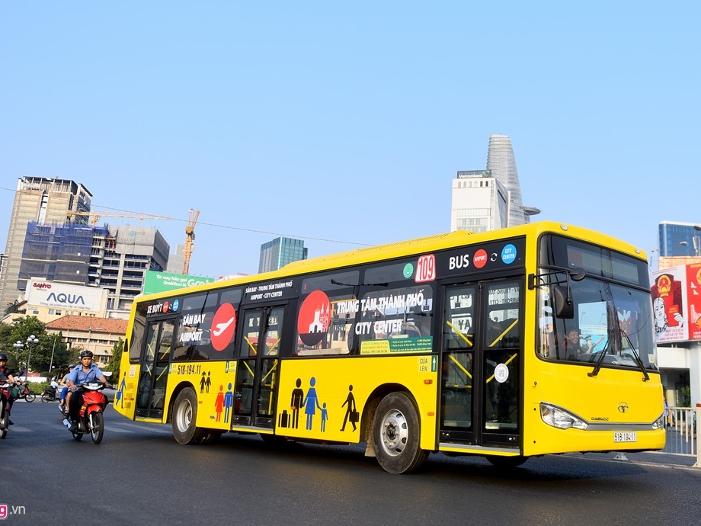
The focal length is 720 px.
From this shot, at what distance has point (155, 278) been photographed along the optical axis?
64606 millimetres

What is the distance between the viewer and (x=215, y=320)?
47.2 ft

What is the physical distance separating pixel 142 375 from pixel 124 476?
7.72 meters

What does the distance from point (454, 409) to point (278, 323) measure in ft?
14.7

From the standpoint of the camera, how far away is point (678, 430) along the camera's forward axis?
42.7ft

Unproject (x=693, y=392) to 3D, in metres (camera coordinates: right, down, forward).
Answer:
(25.35, 9.60, 53.06)

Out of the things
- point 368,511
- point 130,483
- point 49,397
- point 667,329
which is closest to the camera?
point 368,511

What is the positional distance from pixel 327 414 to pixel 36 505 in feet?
17.0

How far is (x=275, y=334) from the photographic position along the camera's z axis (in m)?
12.8

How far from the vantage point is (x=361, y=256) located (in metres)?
11.6

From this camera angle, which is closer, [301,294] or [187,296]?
[301,294]

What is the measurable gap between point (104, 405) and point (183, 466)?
4.28m

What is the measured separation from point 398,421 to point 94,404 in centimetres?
657

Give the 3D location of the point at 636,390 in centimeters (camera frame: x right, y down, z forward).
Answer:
(360, 161, 904)

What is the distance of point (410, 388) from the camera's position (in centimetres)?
981

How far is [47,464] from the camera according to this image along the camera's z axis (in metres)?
9.58

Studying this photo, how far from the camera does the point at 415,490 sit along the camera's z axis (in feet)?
27.0

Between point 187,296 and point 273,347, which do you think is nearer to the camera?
point 273,347

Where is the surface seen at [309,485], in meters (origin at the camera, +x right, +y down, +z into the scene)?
(-0.48, 2.64, 8.54)

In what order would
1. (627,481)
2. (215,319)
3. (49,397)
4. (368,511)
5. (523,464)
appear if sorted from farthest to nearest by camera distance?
(49,397), (215,319), (523,464), (627,481), (368,511)

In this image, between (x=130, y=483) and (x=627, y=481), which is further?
(x=627, y=481)

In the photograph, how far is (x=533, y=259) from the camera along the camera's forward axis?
8838 millimetres

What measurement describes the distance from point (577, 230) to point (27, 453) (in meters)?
8.70
